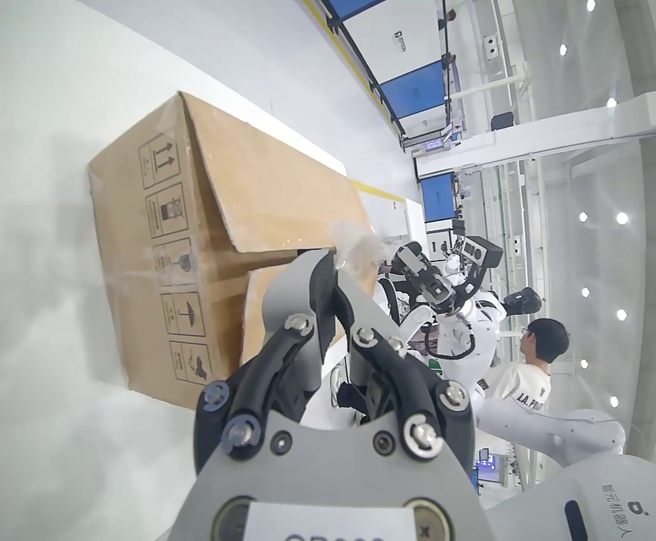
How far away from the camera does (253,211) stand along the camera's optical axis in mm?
176

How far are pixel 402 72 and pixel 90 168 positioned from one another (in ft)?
13.706

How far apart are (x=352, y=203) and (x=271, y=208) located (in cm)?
20.3

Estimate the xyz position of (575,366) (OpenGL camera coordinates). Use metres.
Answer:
(7.172, -2.894, -6.815)

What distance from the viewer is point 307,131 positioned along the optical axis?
177.7cm

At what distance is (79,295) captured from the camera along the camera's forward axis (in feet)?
0.716

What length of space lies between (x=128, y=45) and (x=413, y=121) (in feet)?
18.643

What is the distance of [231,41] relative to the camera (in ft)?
3.840

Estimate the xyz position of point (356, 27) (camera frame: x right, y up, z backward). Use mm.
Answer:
(213, 2531, -2409)

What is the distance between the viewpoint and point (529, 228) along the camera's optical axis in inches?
291.85

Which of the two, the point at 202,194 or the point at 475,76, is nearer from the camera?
the point at 202,194

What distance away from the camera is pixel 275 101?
146.1 cm

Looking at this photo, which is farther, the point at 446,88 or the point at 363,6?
the point at 446,88

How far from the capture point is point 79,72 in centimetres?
22.0

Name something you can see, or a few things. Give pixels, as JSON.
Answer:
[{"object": "tape", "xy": [359, 246]}]

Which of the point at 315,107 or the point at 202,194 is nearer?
the point at 202,194

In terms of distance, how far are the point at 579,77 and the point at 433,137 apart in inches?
172.85

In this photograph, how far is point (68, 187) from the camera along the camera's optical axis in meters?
0.214
